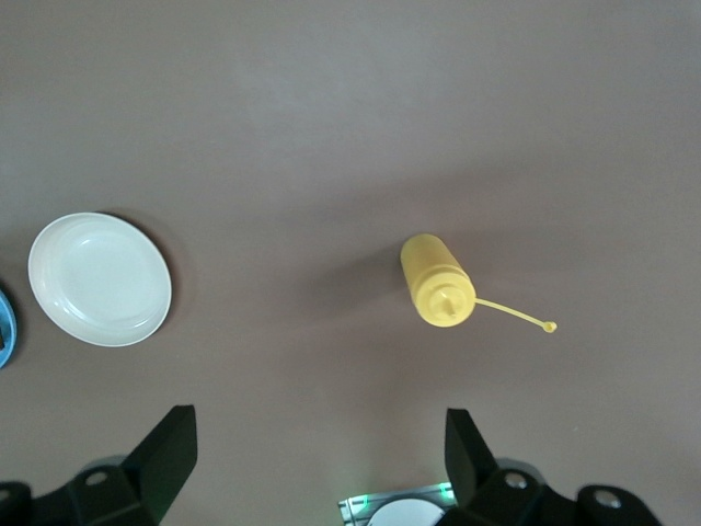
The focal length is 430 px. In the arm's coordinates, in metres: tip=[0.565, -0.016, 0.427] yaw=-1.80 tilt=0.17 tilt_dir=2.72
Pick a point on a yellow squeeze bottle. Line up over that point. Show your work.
Yellow squeeze bottle: pixel (444, 296)
Going straight down, the gripper lands at: (351, 219)
Offset right in the image ≈ 0.093 m
Offset up in the image ≈ -0.044 m
Image right, in the arm's axes = (cos(yaw), sin(yaw)) = (cos(-1.80), sin(-1.80)) = (-0.227, -0.974)
Image up, in the arm's axes = (-sin(yaw), cos(yaw)) = (0.974, -0.227)
Move = offset right * image right + offset up * image up = 0.093 * (-0.227, -0.974) + (-0.044) * (0.974, -0.227) = (-0.064, -0.081) m
Goal = tip + move = (0.565, -0.016) + (-0.064, -0.081) = (0.501, -0.097) m
Distance to move = sqrt((-0.064)^2 + (-0.081)^2) = 0.103 m
Lined up before the move (within 0.02 m)? 0.103 >= 0.02, so no
